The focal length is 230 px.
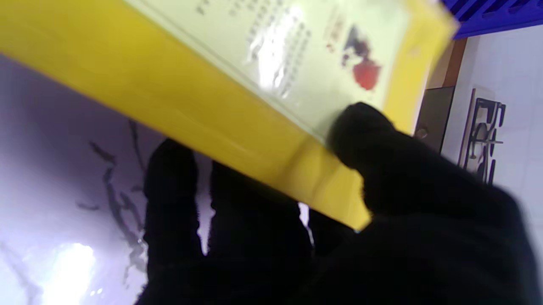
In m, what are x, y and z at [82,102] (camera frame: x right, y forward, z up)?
(-0.072, 0.091, 0.020)

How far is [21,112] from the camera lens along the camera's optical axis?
7.8 cm

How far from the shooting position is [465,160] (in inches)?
19.10

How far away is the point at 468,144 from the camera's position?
19.18 inches

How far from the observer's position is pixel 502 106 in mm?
471

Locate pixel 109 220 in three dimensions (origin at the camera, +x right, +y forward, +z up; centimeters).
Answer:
(-6.6, 9.8, -2.9)

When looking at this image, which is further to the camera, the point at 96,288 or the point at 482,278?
the point at 96,288

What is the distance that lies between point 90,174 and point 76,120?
2.2cm

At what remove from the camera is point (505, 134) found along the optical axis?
461 mm

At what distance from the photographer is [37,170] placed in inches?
3.19

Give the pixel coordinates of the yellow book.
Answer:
(203, 97)

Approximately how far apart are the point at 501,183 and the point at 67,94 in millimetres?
645

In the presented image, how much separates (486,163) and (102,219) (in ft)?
2.086

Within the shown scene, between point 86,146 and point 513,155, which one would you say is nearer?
point 86,146

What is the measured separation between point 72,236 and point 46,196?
0.061 ft

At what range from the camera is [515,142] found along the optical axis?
1.473ft

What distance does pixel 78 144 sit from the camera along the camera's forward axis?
0.090 meters

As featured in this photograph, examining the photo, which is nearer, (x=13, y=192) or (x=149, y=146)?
(x=13, y=192)
